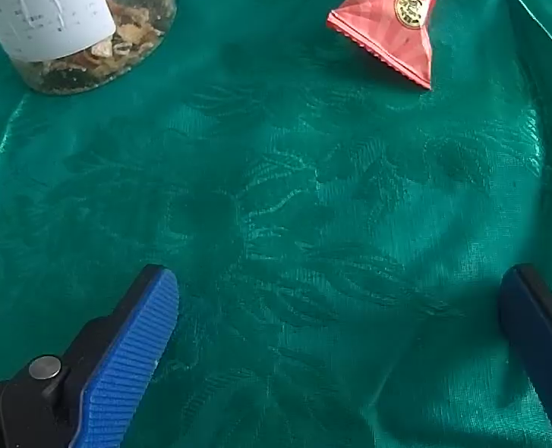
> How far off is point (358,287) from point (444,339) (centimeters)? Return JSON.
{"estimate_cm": 2.6}
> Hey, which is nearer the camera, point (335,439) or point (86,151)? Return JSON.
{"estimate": "point (335,439)"}
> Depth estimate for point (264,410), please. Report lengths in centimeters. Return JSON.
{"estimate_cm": 10.9}
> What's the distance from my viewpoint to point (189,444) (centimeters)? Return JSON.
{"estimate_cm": 10.7}
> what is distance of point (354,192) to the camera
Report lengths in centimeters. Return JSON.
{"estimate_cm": 13.4}
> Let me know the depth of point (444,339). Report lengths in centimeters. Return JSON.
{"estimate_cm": 10.9}
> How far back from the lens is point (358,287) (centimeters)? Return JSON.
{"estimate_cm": 12.0}
